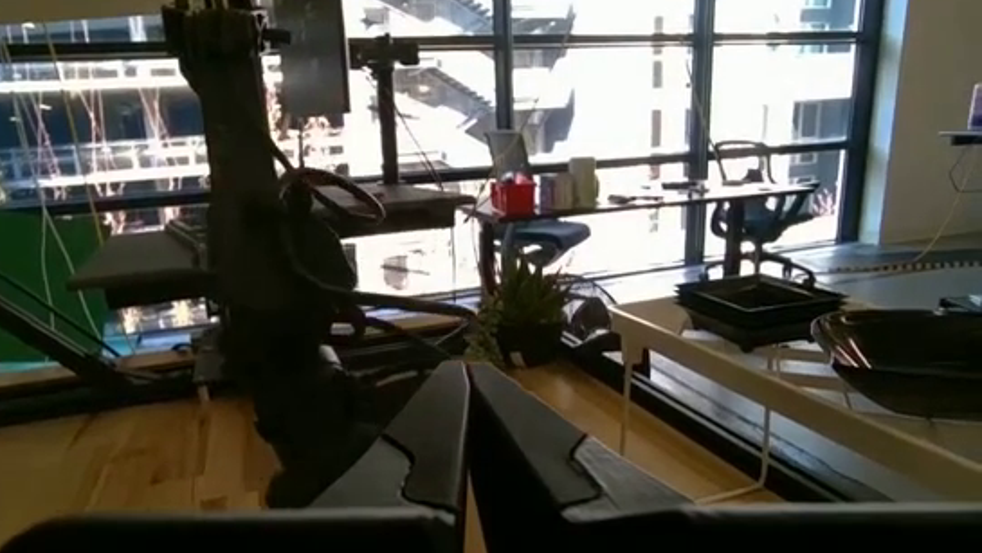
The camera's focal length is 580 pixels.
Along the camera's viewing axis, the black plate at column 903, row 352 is 229 millimeters out.
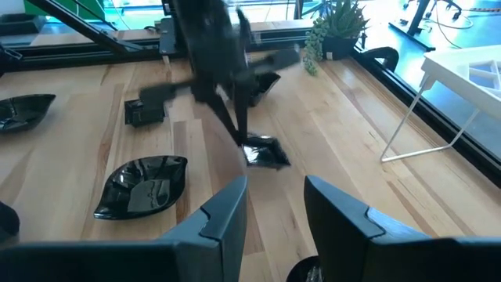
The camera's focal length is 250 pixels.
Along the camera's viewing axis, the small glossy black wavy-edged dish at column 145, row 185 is 304 millimeters out.
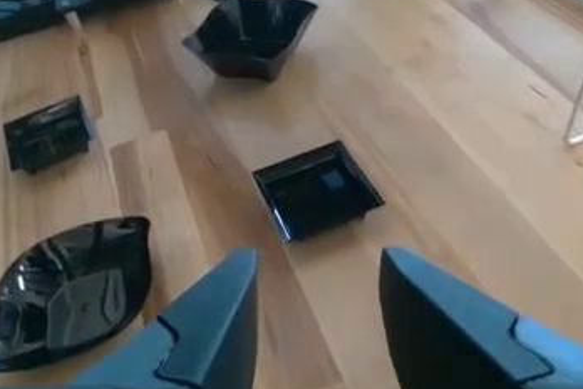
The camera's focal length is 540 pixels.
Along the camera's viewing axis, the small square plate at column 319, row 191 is 339 millimeters out.
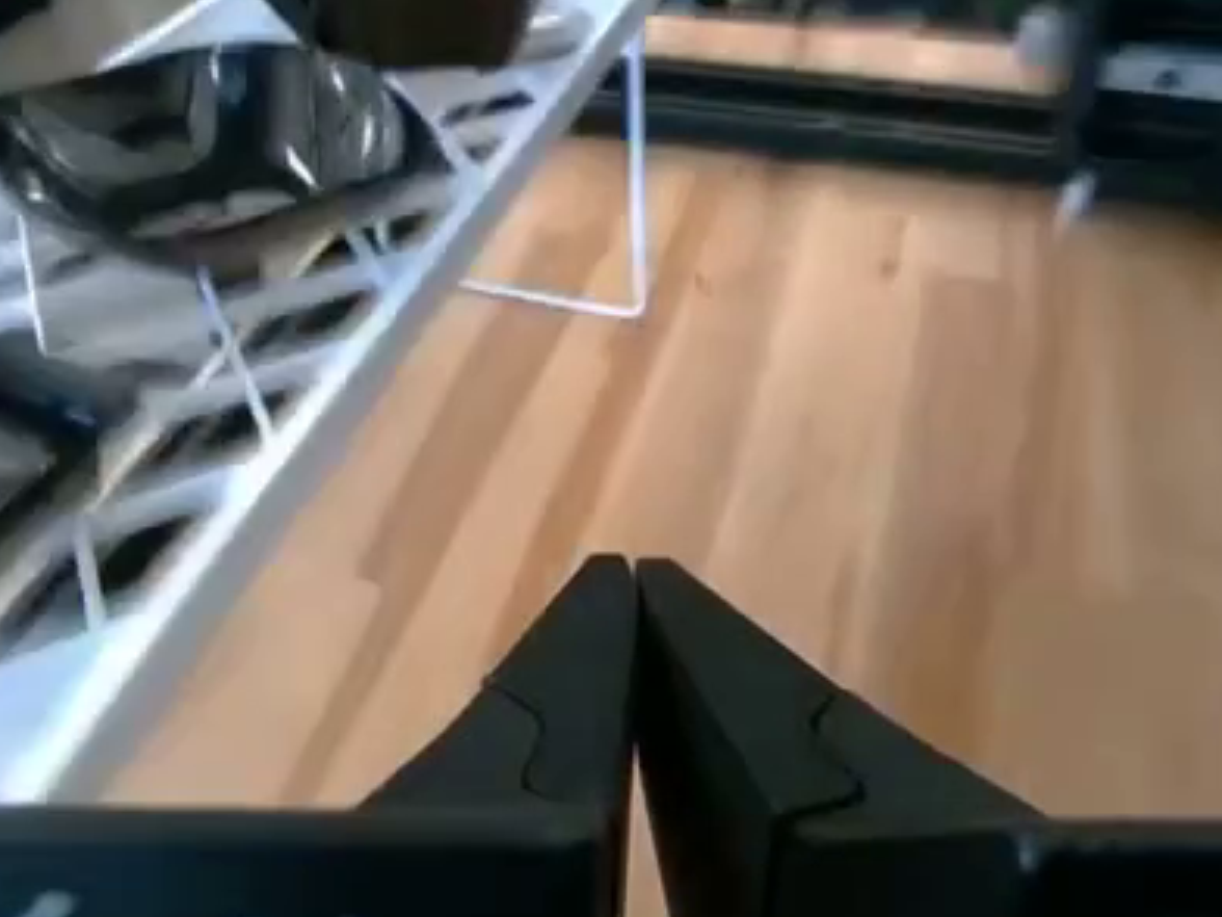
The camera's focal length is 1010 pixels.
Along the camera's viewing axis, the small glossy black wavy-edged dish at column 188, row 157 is 180 millimeters out.
